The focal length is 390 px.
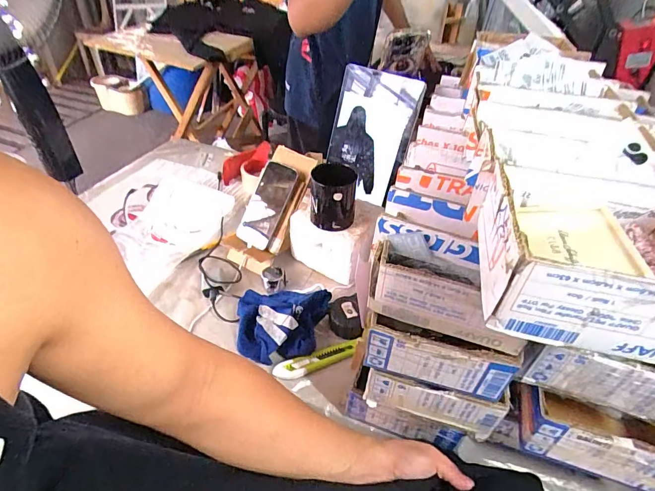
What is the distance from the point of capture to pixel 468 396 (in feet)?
1.400

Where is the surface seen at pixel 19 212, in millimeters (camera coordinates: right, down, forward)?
(-155, -17, 195)

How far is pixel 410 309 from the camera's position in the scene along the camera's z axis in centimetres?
38.2

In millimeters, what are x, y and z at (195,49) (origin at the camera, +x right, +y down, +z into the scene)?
(-694, -1034, 2052)

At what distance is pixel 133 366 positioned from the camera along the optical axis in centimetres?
27.6

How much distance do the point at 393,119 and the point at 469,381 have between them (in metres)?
0.604

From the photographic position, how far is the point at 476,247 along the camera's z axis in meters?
0.382

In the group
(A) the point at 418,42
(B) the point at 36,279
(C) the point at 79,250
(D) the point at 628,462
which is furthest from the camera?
(A) the point at 418,42

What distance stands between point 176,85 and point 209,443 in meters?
2.095

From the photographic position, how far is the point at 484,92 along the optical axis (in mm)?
490

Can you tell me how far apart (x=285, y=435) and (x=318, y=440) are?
3.8 centimetres

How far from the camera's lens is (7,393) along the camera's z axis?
0.202m

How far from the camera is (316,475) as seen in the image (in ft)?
1.303

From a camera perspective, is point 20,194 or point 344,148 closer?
point 20,194

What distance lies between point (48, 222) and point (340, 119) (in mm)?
759

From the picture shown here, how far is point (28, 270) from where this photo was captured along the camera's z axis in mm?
194

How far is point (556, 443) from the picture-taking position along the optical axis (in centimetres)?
43.6

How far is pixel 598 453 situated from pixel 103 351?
497 mm

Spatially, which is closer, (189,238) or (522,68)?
(522,68)

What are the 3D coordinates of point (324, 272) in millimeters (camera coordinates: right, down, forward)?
(-6, 55, 786)

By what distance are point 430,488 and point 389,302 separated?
21.6cm

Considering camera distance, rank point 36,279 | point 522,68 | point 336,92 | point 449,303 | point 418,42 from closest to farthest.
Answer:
point 36,279, point 449,303, point 522,68, point 418,42, point 336,92

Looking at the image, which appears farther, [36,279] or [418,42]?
[418,42]
